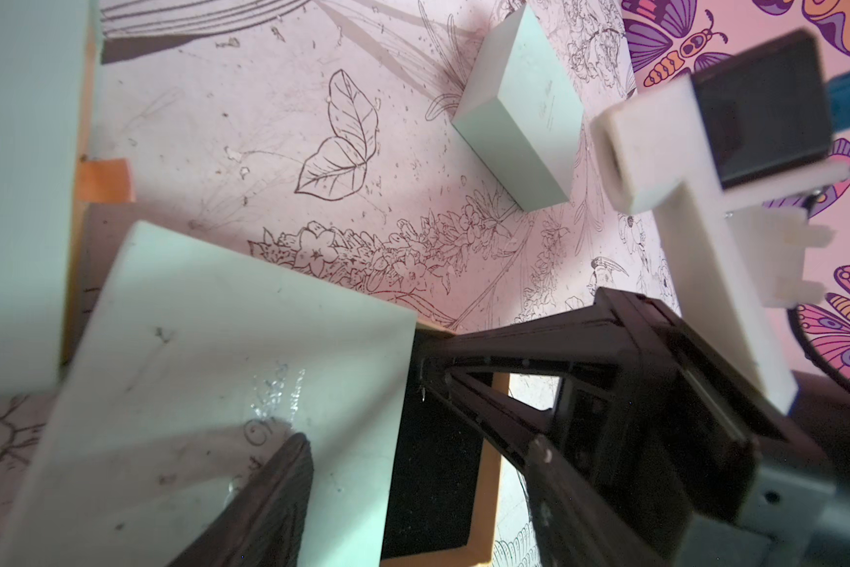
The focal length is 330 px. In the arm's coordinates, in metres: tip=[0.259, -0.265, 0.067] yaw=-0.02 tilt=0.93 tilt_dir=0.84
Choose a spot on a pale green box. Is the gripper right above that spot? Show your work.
Pale green box: at (519, 115)
Spot straight below the gripper: (374, 436)
Offset right in the image ~ 0.096 m
Offset up in the image ~ 0.153 m
Image right, in the arm's axes = (cos(yaw), sin(yaw)) = (cos(-0.02), sin(-0.02)) = (1.000, -0.020)
Image up, in the arm's axes = (-sin(yaw), cos(yaw)) = (0.020, 1.000)
Move = offset right * image right + offset up * image up = 0.096 * (1.000, -0.020) + 0.153 * (0.020, 1.000) = (0.099, 0.151) m
New position = tip + move = (0.259, -0.265) + (0.099, 0.151) = (0.358, -0.114) m
Distance to move = sqrt(0.099**2 + 0.151**2) = 0.181 m
Lined up (within 0.02 m)? 0.181 >= 0.02, so no
